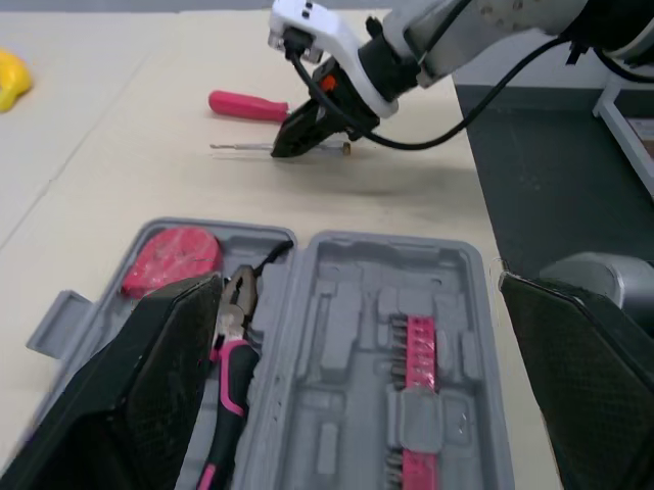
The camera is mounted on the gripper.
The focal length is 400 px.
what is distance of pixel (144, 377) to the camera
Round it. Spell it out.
six centimetres
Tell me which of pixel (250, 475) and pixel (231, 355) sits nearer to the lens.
pixel (250, 475)
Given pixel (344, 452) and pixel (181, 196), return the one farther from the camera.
pixel (181, 196)
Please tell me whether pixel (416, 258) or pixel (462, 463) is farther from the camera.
pixel (416, 258)
